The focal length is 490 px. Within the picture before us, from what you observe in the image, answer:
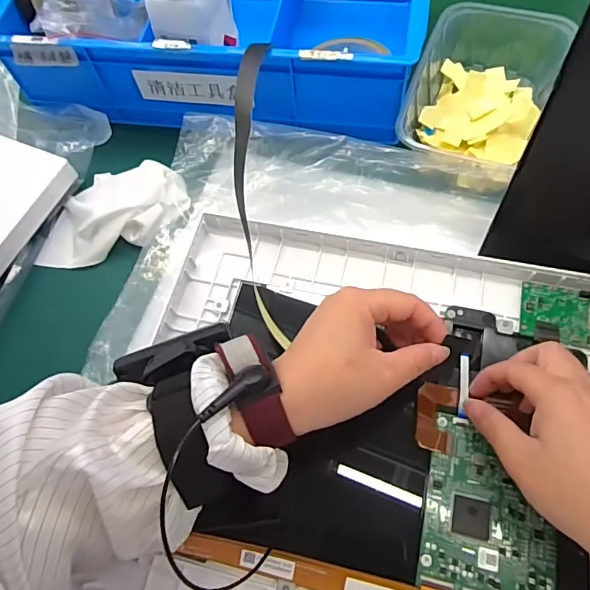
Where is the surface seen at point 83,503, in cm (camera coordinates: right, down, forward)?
(-9.7, 9.6, 22.4)

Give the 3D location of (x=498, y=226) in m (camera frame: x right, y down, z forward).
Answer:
(0.137, -0.046, 0.329)

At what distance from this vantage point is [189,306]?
35.3 cm

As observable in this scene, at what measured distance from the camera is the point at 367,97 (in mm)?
384

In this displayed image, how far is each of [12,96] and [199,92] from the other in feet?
0.61

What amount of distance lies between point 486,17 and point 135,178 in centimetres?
32.6

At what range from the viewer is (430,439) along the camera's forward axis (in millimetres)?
293

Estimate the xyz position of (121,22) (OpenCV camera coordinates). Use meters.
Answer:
(-0.161, -0.252, 0.452)

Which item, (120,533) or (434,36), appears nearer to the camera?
(120,533)

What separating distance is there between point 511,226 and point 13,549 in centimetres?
32.6

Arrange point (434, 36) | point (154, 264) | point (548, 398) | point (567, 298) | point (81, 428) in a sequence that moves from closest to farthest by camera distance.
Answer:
1. point (81, 428)
2. point (548, 398)
3. point (567, 298)
4. point (154, 264)
5. point (434, 36)

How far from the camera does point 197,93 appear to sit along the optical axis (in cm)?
40.7

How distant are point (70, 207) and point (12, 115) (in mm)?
125

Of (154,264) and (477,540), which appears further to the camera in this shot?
(154,264)

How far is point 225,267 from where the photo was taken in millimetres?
364

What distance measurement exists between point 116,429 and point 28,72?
342mm

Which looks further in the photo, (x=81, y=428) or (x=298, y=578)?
(x=298, y=578)

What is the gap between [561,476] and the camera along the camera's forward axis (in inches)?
8.91

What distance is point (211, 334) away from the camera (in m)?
0.29

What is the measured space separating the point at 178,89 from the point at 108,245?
14.3 cm

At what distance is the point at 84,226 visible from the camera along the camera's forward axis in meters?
0.39

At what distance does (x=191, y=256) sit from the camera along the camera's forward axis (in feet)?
1.18

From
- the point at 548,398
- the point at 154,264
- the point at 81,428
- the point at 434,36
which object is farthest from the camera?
the point at 434,36
